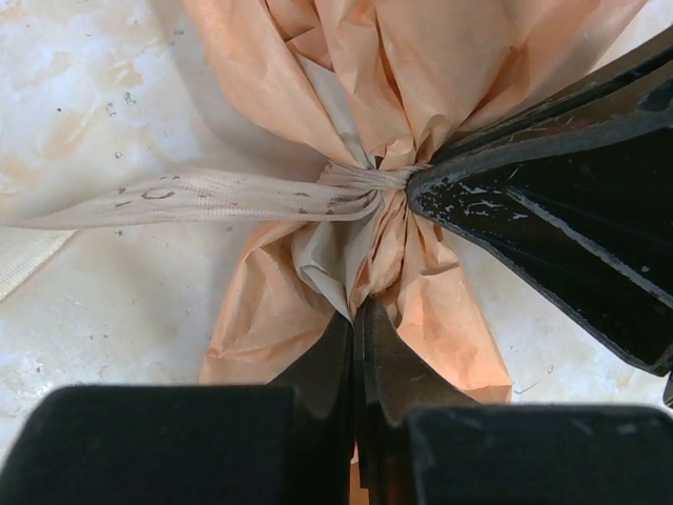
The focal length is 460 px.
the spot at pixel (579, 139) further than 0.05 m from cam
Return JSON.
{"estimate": true}
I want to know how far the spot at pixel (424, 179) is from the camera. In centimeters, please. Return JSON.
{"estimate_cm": 12.6}
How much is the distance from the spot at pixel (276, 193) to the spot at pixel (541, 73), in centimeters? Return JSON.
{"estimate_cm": 8.4}
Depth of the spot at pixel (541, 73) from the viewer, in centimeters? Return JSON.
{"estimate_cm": 12.8}
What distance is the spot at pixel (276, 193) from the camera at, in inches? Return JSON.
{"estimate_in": 5.2}
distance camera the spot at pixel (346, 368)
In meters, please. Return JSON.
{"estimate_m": 0.091}
